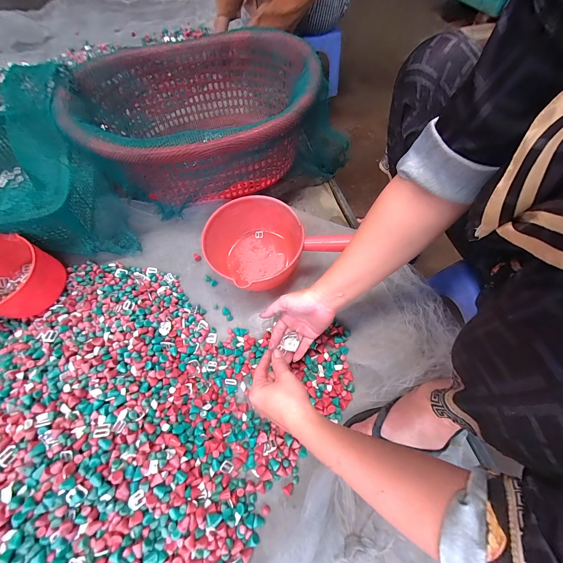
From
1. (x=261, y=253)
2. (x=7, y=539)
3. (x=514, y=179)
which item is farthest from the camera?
(x=261, y=253)

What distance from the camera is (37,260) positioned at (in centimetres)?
47.9

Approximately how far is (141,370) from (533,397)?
0.487 metres

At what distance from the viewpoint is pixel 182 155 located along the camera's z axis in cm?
46.9

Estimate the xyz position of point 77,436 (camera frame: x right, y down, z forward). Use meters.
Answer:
(-0.292, 0.222, 0.373)

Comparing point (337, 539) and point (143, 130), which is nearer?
point (337, 539)

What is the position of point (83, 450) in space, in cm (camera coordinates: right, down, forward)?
(-27.8, 23.7, 36.6)

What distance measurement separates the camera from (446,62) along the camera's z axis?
1.108ft

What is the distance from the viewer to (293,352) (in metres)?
0.430

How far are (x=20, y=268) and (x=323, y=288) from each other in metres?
0.622

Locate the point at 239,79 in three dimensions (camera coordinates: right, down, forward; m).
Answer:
(-0.117, -0.560, 0.709)

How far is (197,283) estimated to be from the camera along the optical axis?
55.6 cm

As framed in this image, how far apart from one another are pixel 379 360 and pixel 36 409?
53.9cm

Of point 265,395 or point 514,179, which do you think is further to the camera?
point 265,395

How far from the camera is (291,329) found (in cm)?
45.2

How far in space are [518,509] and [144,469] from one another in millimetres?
424

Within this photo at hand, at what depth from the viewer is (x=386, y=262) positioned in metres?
0.331

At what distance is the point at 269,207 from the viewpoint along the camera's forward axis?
1.726ft

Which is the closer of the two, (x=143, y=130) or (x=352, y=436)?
(x=352, y=436)

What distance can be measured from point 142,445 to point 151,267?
0.336 m

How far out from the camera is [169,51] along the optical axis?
0.603 m

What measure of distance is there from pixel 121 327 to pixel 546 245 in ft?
1.848

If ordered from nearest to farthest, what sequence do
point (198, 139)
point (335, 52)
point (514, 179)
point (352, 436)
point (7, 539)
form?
1. point (514, 179)
2. point (352, 436)
3. point (7, 539)
4. point (198, 139)
5. point (335, 52)
